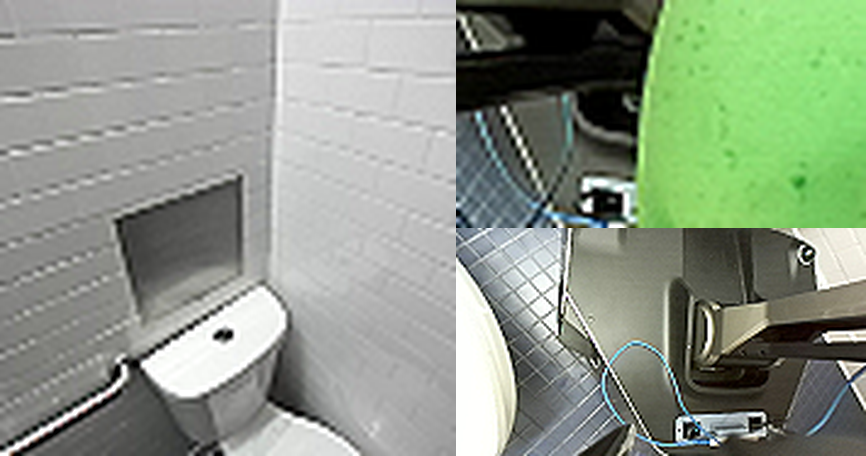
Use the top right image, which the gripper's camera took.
Find the distance between the point at <544, 149> and the camera. No need to be exact.

54cm

How far is the point at <539, 139> from me, looking through this camera? No need to be exact.

54cm

What depth does the camera see the point at <534, 119> at? No need to be exact.

54cm

What's the z-distance of the point at <580, 174> from the camera? No need to be exact.

52cm

how far away is the point at <544, 159> from the camera in this shot
No need to be exact.

54cm

Taking depth into account, what's the distance between the point at <569, 154> and the point at <534, 119>? No need to be exact.

7cm

Is the point at <569, 154> out past 20cm from the camera?

yes

